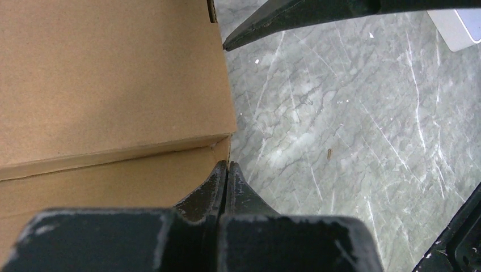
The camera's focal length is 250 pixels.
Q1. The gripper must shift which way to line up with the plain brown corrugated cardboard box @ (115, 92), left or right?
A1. left

